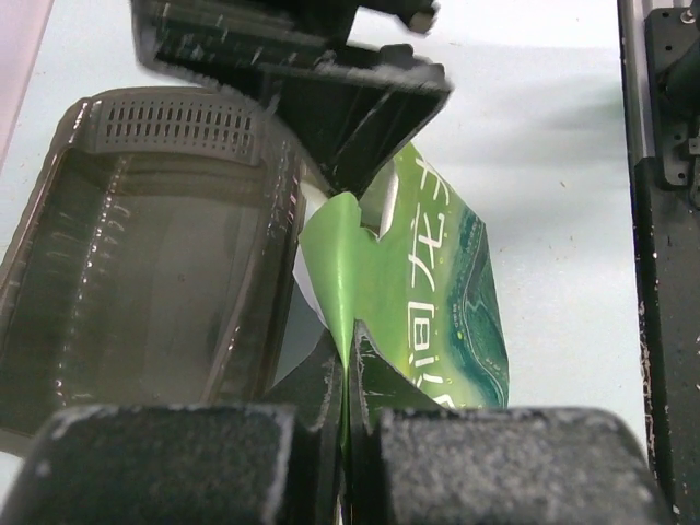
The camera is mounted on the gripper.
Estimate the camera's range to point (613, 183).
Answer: 41.7 cm
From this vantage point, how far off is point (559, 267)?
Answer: 40.4 cm
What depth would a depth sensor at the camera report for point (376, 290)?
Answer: 16.4 cm
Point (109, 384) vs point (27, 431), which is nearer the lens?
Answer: Point (27, 431)
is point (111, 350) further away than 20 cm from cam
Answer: Yep
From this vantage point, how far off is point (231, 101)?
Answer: 40.5 cm
